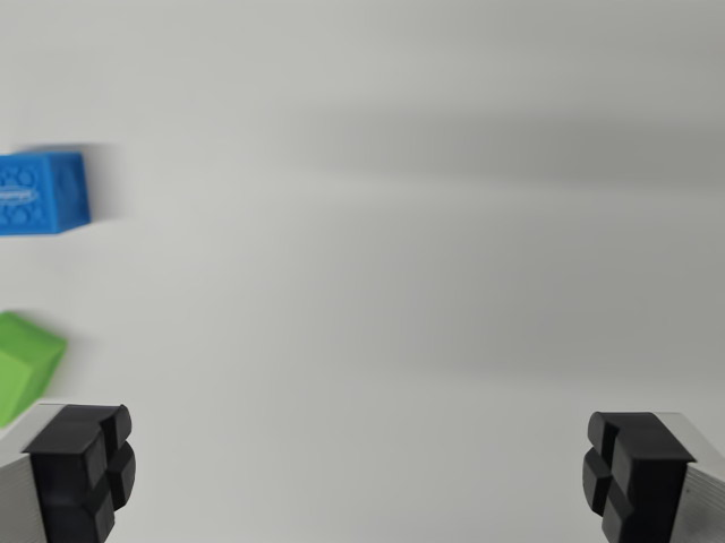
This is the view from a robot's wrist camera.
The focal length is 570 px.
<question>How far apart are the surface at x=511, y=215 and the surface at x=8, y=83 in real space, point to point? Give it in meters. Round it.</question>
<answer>0.38 m</answer>
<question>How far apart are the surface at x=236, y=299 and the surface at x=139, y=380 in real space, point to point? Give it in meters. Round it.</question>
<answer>0.10 m</answer>
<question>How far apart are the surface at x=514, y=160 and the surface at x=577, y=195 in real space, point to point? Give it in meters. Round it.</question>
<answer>0.06 m</answer>
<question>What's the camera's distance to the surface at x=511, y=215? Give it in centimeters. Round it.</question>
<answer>44 cm</answer>
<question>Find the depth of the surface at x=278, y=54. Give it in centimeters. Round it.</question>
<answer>41 cm</answer>
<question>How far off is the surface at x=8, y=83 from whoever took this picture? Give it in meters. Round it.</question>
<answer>0.41 m</answer>
